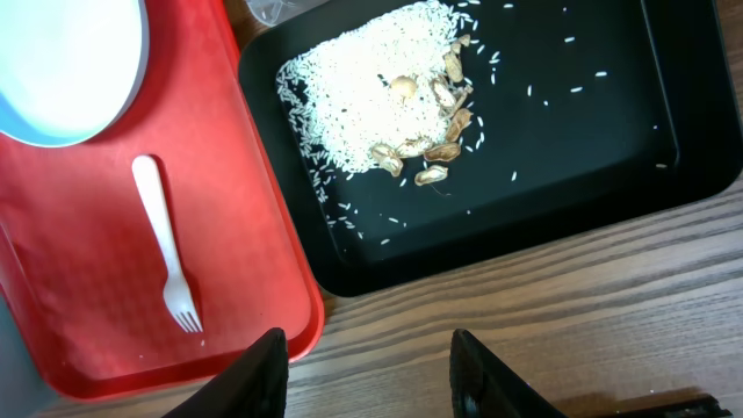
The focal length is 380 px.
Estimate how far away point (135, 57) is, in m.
0.281
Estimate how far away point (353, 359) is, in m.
0.316
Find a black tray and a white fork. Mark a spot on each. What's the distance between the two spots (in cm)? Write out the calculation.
Black tray: at (620, 152), depth ≈ 25.4 cm
White fork: at (177, 292), depth ≈ 32.4 cm
Gap in the image plane ≈ 35.4 cm
Depth gap = 32.4 - 25.4 = 7.0 cm
Straight-line distance = √(gap in the image plane² + depth gap²) = √(35.4² + 7.0²) = 36.1 cm
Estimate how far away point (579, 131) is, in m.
0.255
